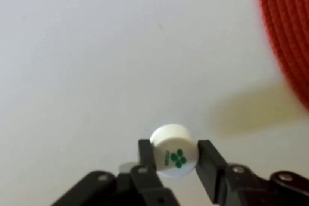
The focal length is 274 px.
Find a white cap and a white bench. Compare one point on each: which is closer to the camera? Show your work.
White cap: pixel (173, 151), depth ≈ 16.4 cm
White bench: pixel (36, 104), depth ≈ 18.5 cm
Depths: 16.4 < 18.5
Closer: white cap
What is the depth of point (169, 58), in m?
0.168
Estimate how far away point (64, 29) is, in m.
0.164
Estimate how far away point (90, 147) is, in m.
0.197
